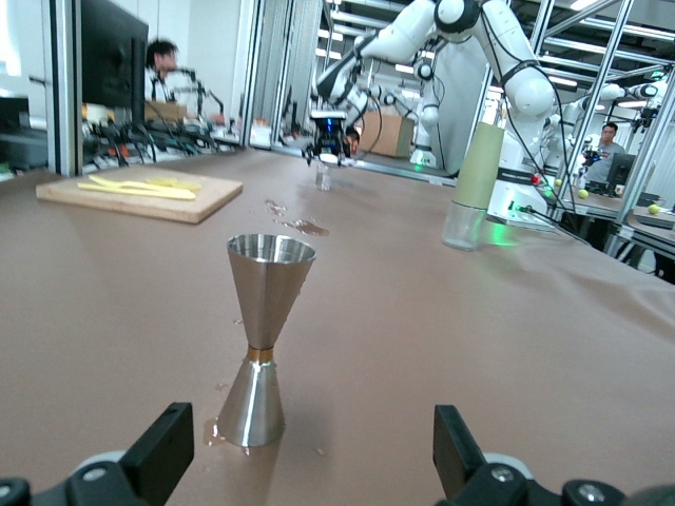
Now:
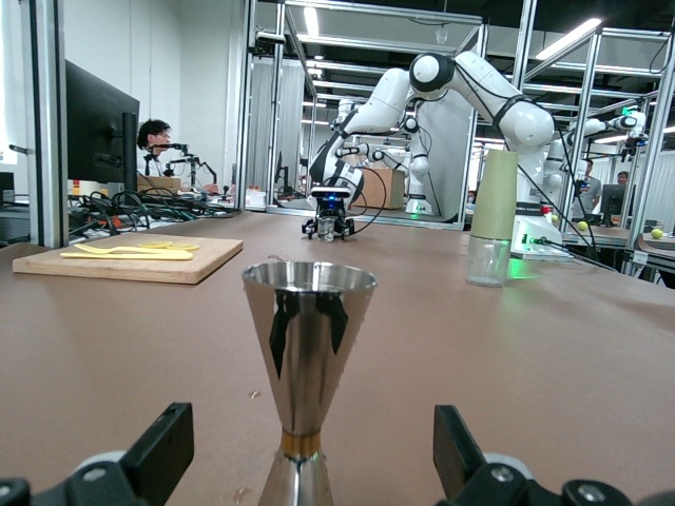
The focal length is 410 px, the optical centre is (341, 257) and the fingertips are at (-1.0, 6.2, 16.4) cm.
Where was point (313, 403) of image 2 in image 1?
[269, 330]
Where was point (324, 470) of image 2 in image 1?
[273, 372]
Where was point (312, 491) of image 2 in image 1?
[265, 385]
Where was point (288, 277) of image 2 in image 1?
[258, 246]
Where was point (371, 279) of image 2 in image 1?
[313, 253]
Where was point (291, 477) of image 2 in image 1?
[252, 374]
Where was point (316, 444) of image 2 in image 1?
[270, 355]
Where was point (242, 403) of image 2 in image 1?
[227, 327]
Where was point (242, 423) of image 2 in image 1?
[225, 341]
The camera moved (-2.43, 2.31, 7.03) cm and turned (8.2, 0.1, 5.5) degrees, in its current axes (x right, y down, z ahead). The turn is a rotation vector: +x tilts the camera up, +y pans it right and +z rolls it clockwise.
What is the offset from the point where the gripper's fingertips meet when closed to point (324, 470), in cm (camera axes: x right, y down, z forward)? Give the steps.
Same point in image 1: (273, 372)
Lens distortion: small
With the camera's turn undone = (273, 372) rotated by (-8.2, -0.1, -5.5) degrees = (283, 445)
Shift in x = 283 − 324 = -41 px
Pixels from centre = 283 − 341 = -58 px
Depth = (focal length × move right − pixels from centre × move ahead) ÷ shift = (410 × (-2.43) − (-58) × 7.03) ÷ (-41) = (-996.3 − (-407.74)) ÷ (-41) = -588.56 ÷ (-41) = 14.4 cm
Right of the camera = (x − centre x) × depth ÷ focal length = (324 − 341) × 14.4 ÷ 410 = -0.6 cm
Down from the camera = (y − centre y) × depth ÷ focal length = (470 − 257) × 14.4 ÷ 410 = 7.5 cm
From the fingertips = (right, down, depth) − fingertips = (-0.6, 7.5, 14.4) − (-1.0, 6.2, 16.4) = (0.4, 1.3, -2.0) cm
Is that point where the fingertips would close? maybe
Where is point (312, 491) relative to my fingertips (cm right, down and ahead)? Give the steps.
Same point in image 1: (265, 385)
Lens distortion: small
With the camera's turn undone = (265, 385) rotated by (-8.2, -0.1, -5.5) degrees = (276, 460)
Shift in x = 276 − 312 = -36 px
Pixels from centre = 276 − 341 = -65 px
Depth = (focal length × move right − pixels from centre × move ahead) ÷ shift = (410 × (-2.43) − (-65) × 7.03) ÷ (-36) = (-996.3 − (-456.95)) ÷ (-36) = -539.35 ÷ (-36) = 15.0 cm
Right of the camera = (x − centre x) × depth ÷ focal length = (312 − 341) × 15.0 ÷ 410 = -1.1 cm
Down from the camera = (y − centre y) × depth ÷ focal length = (491 − 257) × 15.0 ÷ 410 = 8.6 cm
From the fingertips = (right, down, depth) − fingertips = (-1.1, 8.6, 15.0) − (-1.0, 6.2, 16.4) = (-0.1, 2.4, -1.4) cm
Is that point where the fingertips would close? no
